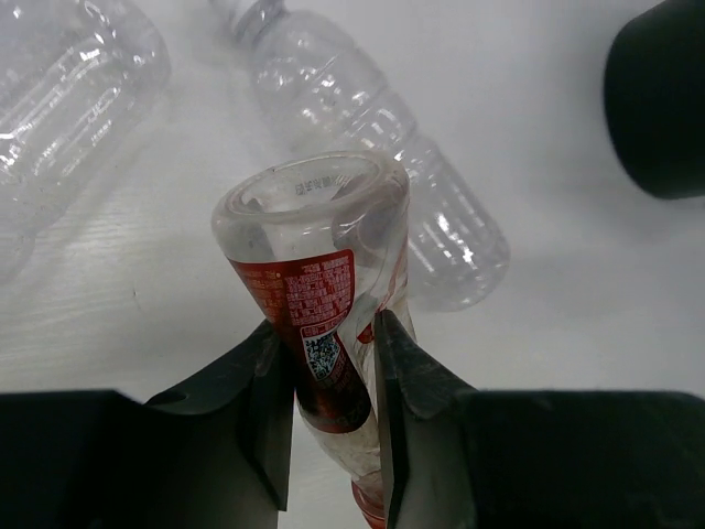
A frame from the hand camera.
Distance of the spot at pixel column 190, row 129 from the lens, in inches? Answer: 8.9 inches
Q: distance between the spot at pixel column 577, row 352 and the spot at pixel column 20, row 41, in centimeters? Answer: 39.6 centimeters
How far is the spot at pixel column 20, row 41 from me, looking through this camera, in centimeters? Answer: 15.2 centimeters
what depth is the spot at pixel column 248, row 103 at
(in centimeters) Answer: 24.0 centimeters
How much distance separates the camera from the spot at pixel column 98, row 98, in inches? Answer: 6.5 inches
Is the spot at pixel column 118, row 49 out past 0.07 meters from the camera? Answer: yes
